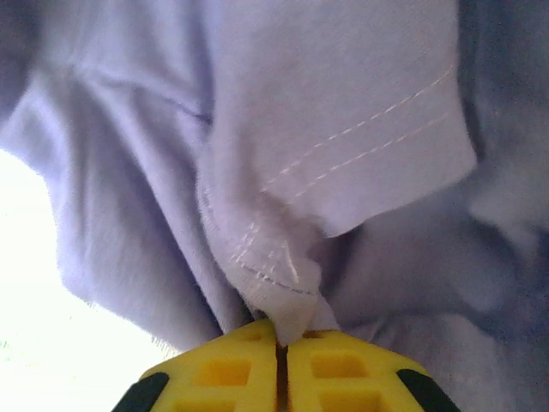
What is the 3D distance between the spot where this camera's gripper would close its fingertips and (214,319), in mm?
20

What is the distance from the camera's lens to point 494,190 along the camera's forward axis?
93mm

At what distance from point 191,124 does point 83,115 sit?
33mm

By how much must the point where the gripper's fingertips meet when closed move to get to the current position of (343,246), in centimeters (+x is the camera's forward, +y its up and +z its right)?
(0.5, 2.4, 1.8)

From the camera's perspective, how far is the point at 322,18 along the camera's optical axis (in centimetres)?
8.0

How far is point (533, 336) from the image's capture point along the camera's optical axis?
3.80 inches

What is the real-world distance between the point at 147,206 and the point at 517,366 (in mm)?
120

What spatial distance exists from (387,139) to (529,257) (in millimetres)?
55

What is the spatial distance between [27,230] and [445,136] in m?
0.128

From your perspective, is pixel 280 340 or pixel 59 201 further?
pixel 59 201

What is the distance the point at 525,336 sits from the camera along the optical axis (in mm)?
97

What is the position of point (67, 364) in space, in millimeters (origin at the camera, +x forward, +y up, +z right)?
(111, -53, -71)

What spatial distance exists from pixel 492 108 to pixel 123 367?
13.8cm

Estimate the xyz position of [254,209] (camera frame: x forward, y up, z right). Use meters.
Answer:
(0.081, -0.001, -0.005)

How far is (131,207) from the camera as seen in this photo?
97mm

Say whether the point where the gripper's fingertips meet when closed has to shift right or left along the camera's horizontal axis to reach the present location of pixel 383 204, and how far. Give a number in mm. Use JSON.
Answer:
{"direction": "right", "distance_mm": 28}

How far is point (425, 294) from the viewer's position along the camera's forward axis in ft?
0.327

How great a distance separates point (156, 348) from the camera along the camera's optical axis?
0.355ft

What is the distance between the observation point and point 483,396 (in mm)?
99

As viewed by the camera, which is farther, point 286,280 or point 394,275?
point 394,275

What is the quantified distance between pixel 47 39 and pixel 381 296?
4.86 inches

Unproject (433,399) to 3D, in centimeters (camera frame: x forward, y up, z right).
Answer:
(5.5, -3.2, 2.6)

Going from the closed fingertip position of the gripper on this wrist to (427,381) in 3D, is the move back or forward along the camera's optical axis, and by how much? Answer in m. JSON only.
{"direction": "back", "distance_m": 0.034}

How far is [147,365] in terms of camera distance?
0.109 metres
